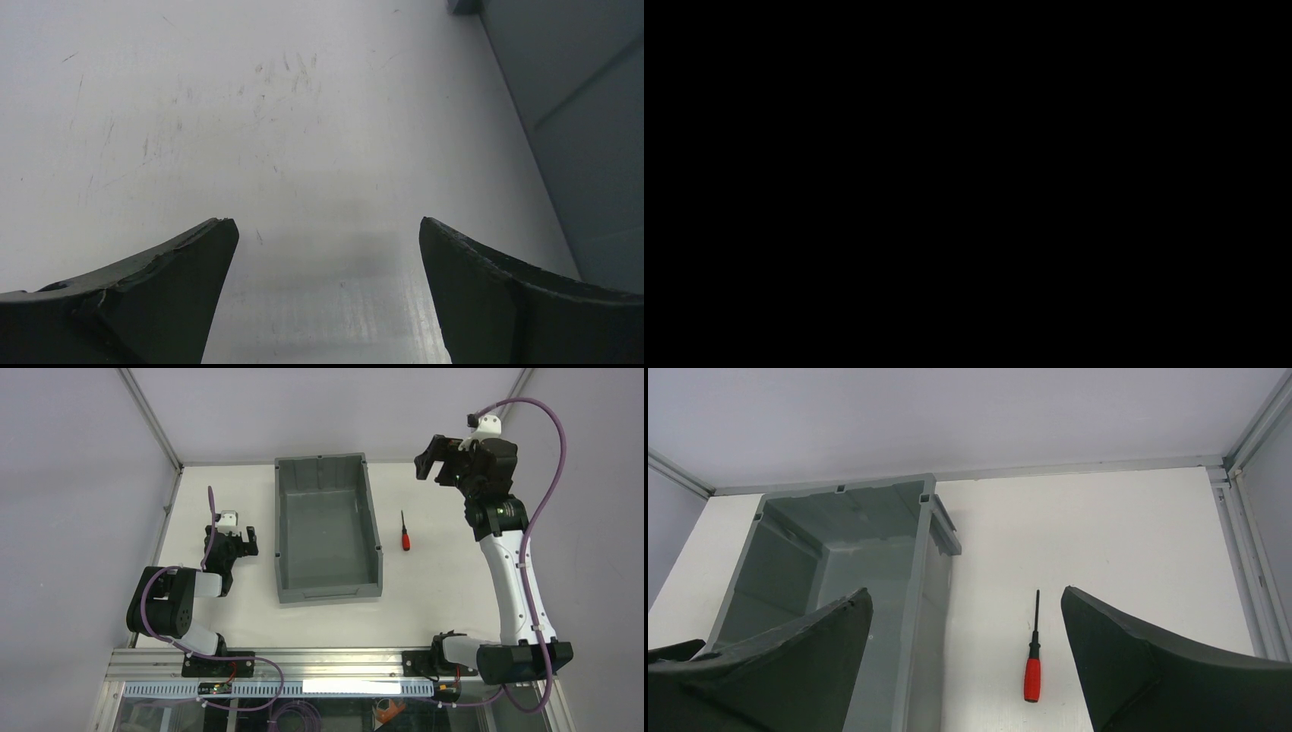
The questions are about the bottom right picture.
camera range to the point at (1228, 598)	45.9 centimeters
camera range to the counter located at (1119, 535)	53.6 centimeters
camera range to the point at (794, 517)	54.7 centimeters
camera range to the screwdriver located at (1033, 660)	46.2 centimeters
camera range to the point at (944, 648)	51.1 centimeters
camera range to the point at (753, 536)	48.1 centimeters
